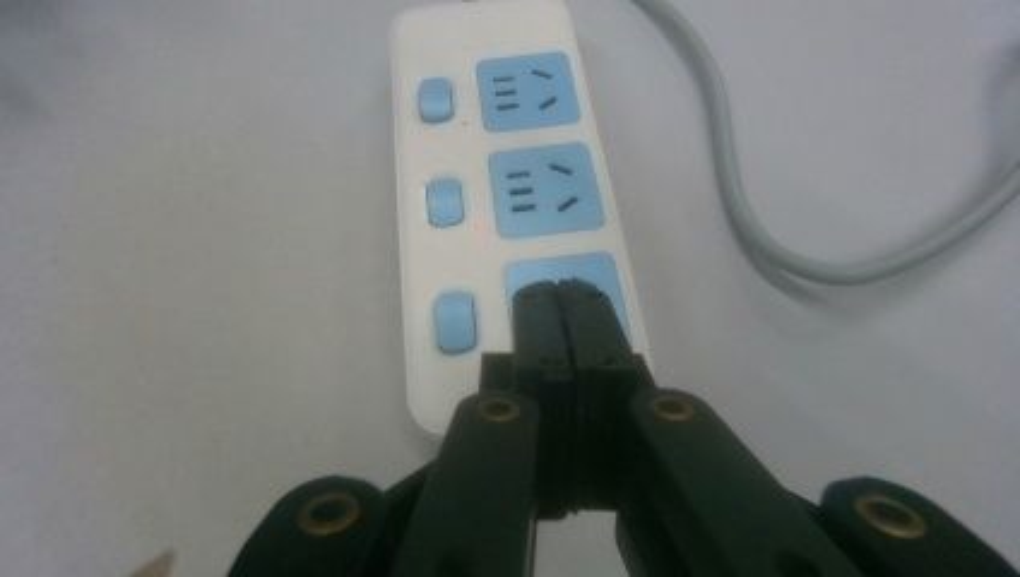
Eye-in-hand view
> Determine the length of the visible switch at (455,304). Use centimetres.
about 1.9 centimeters
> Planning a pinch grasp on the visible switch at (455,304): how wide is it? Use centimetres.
about 1.1 centimeters
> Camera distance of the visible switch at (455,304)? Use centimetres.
about 15.5 centimeters
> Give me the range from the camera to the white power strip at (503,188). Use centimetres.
about 17.1 centimeters
